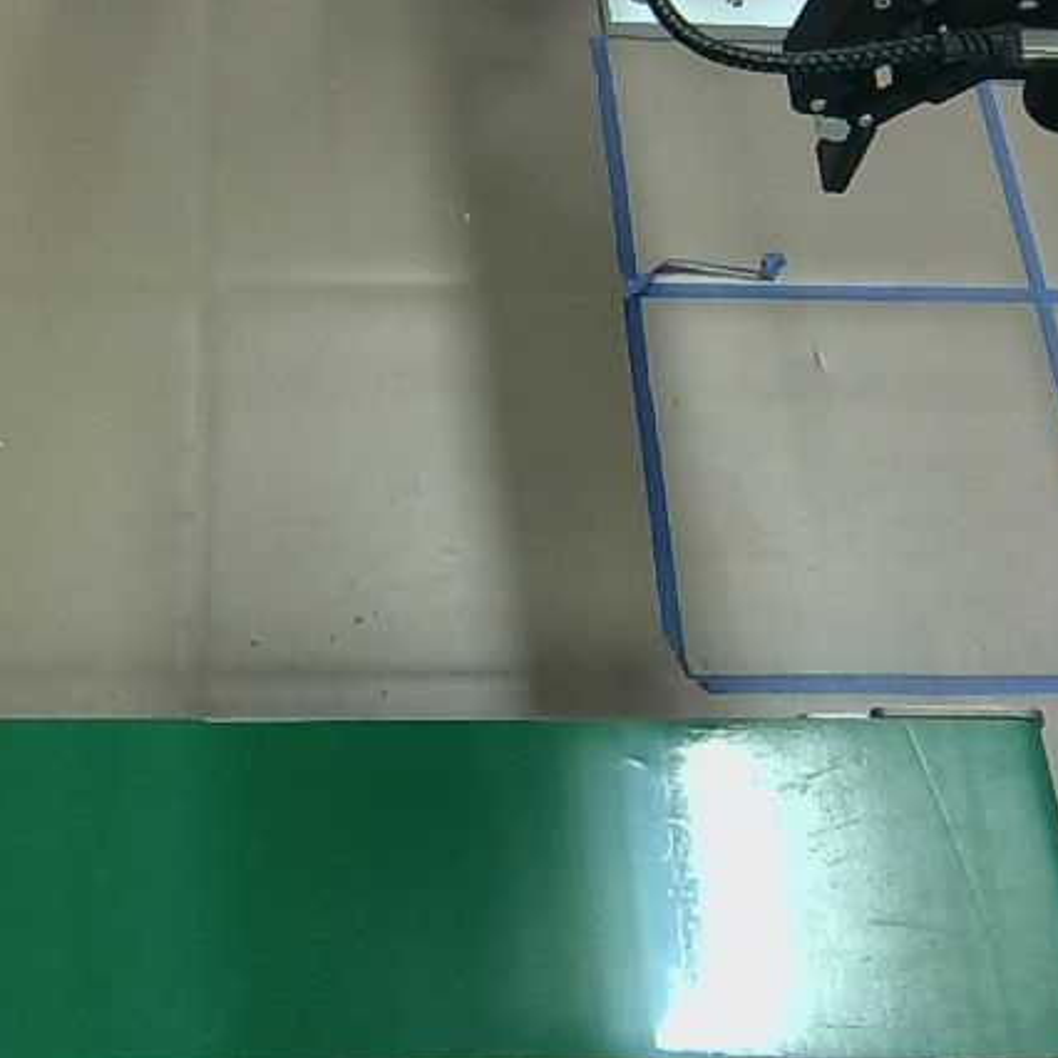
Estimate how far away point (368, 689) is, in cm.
85.7
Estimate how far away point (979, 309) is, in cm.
98.8
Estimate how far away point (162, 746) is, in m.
0.765
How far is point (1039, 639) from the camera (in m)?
0.894
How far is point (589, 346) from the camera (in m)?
0.964
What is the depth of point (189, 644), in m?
0.863
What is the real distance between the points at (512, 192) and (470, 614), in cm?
27.3
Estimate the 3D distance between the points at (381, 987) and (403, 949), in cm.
1.8
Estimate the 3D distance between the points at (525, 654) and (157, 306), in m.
0.282
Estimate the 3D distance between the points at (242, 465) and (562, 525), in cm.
17.1
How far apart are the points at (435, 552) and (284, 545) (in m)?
0.079
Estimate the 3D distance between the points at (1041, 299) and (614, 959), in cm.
49.0
